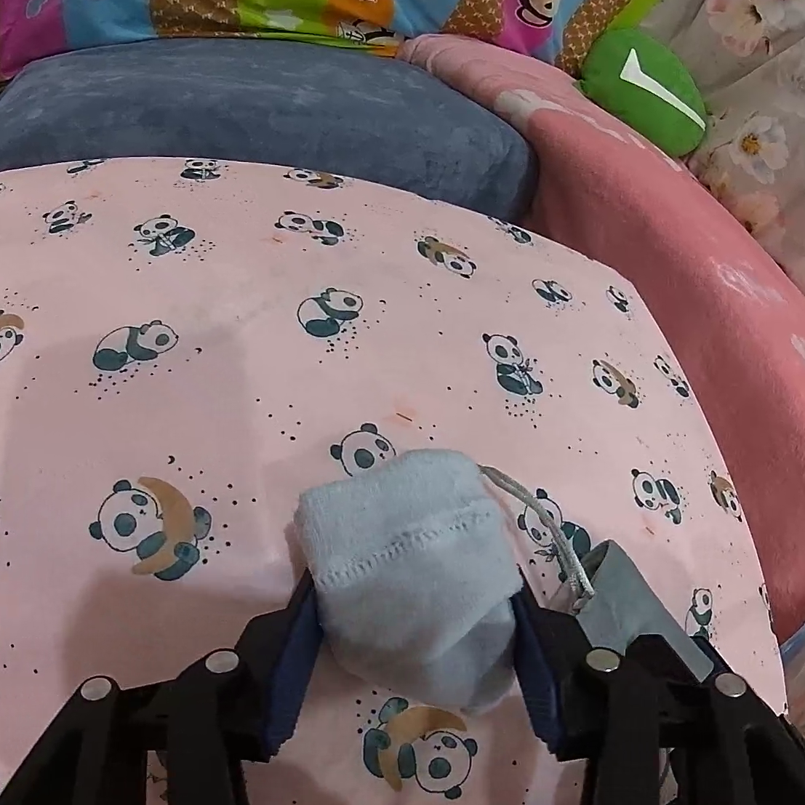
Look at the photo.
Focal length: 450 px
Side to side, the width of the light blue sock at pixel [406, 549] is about 4.5 cm.
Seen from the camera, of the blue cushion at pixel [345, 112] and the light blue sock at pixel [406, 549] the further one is the blue cushion.
